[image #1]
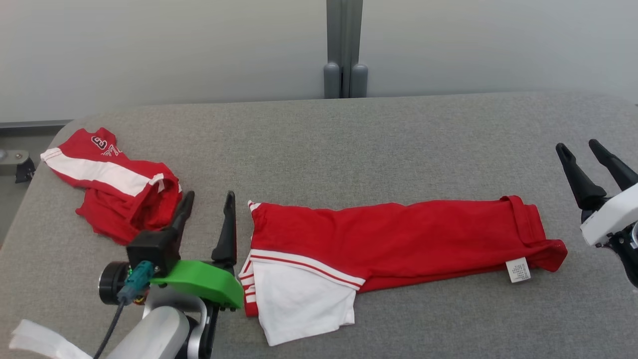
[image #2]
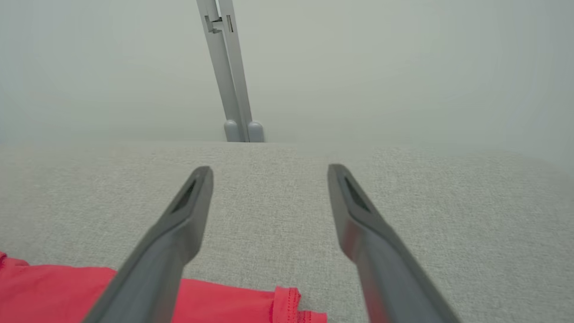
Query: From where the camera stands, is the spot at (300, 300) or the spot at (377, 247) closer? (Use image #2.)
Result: spot at (377, 247)
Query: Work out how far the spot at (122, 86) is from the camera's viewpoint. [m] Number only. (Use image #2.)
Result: 0.763
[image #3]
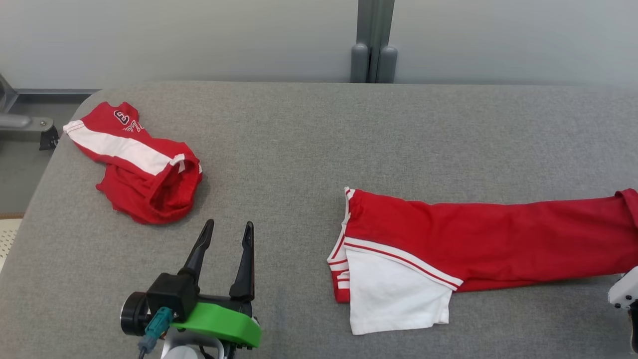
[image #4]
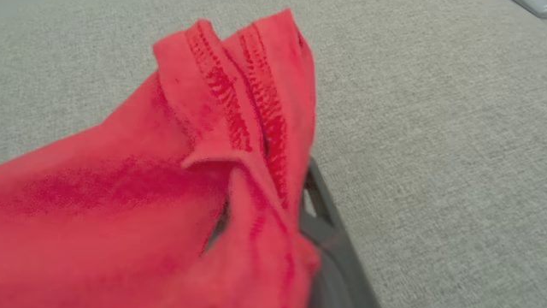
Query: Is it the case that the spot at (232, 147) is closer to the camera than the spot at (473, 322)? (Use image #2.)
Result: no
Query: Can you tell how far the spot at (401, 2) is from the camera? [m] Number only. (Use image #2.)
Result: 0.549
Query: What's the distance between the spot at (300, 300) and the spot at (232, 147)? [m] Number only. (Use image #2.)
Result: 0.273
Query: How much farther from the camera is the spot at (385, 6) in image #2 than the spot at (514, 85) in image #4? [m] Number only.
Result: 0.335
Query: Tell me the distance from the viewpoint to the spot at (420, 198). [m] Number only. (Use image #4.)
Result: 0.179
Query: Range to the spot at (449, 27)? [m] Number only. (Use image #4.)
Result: 0.265
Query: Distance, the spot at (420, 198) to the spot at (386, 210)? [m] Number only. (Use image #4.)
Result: 0.016
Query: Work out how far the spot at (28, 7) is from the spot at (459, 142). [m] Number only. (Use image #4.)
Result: 0.330
